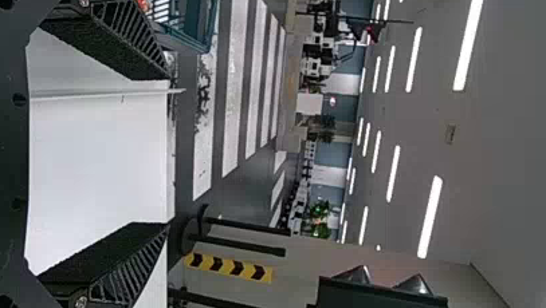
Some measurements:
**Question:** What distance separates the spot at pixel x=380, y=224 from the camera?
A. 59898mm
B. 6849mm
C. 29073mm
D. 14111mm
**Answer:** B

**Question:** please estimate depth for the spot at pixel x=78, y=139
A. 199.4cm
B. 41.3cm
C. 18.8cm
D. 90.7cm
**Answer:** B

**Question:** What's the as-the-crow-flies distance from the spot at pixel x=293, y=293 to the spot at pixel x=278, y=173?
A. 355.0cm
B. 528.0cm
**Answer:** B

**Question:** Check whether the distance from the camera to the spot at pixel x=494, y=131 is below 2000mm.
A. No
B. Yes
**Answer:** A

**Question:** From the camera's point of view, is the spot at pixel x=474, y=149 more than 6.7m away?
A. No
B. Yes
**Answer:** A

